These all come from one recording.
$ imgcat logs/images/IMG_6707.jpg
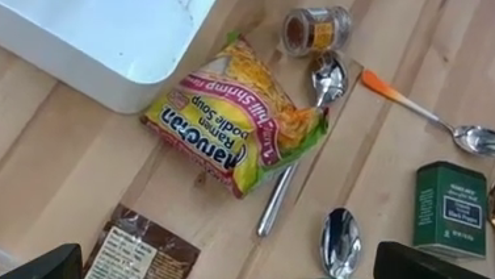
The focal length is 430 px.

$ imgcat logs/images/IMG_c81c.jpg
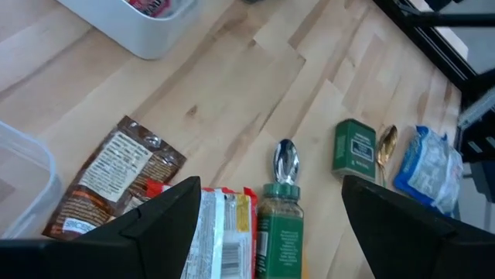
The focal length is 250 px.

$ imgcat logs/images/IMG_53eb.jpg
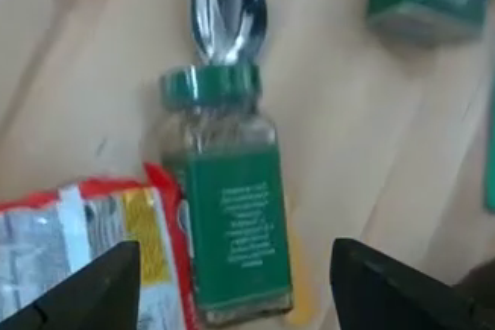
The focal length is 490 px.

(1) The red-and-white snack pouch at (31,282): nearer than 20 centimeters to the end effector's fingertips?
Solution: yes
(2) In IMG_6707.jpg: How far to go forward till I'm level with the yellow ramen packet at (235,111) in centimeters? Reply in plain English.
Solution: Roughly 22 centimeters ahead of the tips.
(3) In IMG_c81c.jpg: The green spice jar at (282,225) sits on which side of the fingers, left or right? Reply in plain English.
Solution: Right, judging by the image.
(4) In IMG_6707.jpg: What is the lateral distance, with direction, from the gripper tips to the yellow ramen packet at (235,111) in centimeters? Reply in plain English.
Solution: Just about 2 centimeters to the right.
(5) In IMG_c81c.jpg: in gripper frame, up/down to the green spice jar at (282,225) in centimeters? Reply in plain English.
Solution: Moving 12 centimeters down aligns it.
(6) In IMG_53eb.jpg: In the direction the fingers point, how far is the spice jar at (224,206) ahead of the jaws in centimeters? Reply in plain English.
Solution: 8 centimeters in the pointing direction.
